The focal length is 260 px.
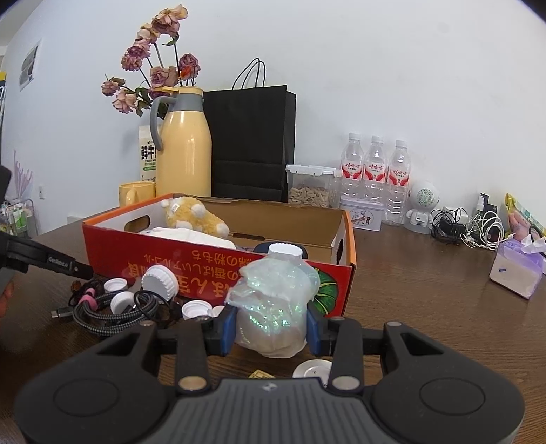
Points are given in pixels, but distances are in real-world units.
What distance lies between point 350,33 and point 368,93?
0.198 meters

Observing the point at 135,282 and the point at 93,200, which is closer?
the point at 135,282

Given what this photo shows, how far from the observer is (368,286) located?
1.057 feet

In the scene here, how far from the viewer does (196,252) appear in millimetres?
236

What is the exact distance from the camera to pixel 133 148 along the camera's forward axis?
0.892 meters

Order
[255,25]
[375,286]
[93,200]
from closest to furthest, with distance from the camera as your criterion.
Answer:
[375,286] < [255,25] < [93,200]

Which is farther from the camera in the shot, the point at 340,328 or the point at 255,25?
the point at 255,25

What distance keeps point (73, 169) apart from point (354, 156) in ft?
4.266

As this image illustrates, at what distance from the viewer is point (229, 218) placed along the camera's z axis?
1.550ft

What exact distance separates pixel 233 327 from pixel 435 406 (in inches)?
3.59

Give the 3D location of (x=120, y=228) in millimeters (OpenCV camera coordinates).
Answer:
(-232, 6, 350)

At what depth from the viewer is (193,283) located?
0.248 meters

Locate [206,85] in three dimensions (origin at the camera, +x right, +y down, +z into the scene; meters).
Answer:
(-0.215, -0.448, 0.750)

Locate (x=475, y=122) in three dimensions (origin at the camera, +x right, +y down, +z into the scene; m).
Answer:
(0.578, -0.302, 0.540)

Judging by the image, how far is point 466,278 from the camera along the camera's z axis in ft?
1.148

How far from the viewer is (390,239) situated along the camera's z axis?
525mm

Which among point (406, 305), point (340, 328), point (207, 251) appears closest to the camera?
point (340, 328)

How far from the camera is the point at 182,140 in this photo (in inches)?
21.53

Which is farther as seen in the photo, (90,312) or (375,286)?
(375,286)

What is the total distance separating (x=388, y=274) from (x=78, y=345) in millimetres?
403

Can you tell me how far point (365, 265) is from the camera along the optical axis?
388mm

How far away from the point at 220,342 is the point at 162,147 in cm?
55.3

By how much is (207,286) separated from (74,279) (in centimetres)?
20.8
